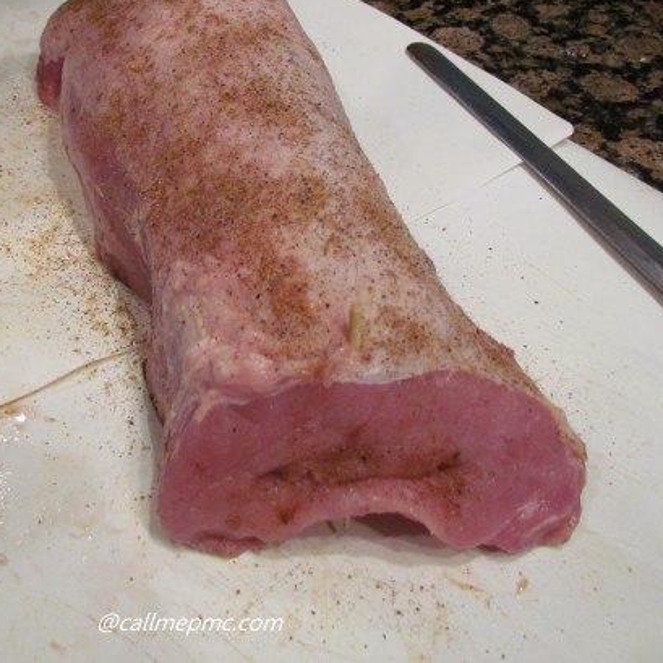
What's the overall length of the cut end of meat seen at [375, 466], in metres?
about 0.146 metres
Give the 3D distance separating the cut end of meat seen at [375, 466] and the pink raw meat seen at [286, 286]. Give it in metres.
about 0.070 metres
